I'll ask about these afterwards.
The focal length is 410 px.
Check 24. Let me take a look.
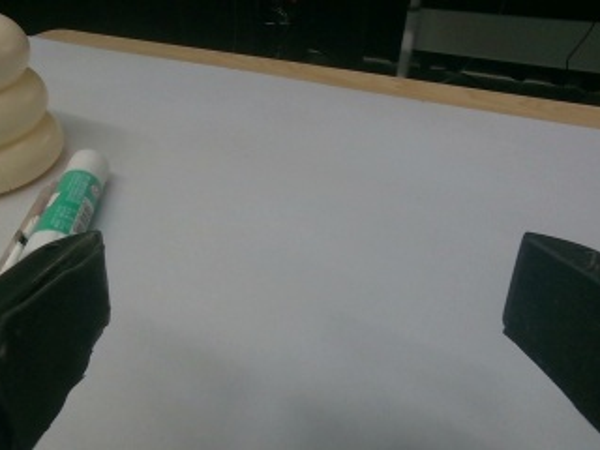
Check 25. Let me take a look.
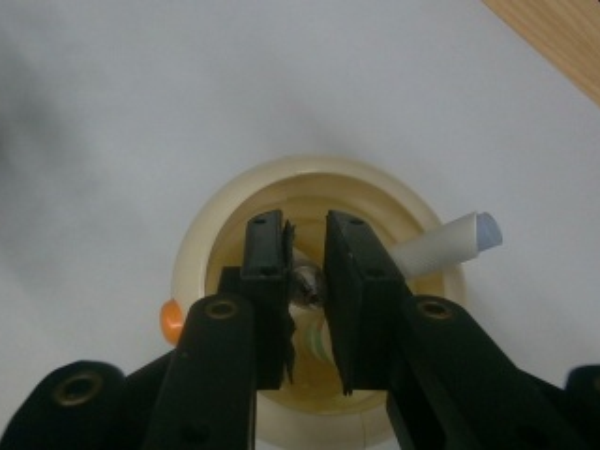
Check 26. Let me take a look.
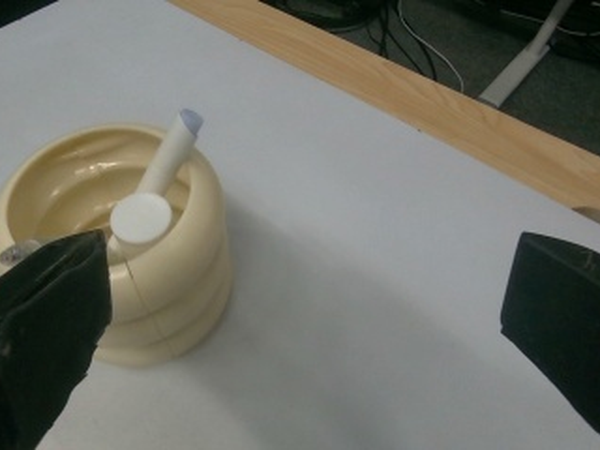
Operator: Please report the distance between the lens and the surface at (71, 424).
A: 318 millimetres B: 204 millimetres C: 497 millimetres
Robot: B
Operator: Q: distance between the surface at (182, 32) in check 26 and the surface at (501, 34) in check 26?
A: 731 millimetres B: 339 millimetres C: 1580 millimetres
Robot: C
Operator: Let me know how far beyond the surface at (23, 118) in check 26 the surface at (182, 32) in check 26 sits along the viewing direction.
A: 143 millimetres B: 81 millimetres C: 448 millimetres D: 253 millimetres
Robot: B
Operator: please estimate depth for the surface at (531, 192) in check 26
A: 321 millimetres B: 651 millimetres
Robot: A
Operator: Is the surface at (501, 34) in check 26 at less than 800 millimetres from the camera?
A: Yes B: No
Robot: B
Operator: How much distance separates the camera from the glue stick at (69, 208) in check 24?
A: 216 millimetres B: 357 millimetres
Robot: A
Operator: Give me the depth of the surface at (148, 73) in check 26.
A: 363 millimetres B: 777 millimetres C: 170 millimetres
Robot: A
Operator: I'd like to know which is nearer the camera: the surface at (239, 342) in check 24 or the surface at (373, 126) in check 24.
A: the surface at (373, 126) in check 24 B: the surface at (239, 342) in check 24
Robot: B
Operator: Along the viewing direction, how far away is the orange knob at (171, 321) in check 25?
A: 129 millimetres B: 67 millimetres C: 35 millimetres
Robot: A
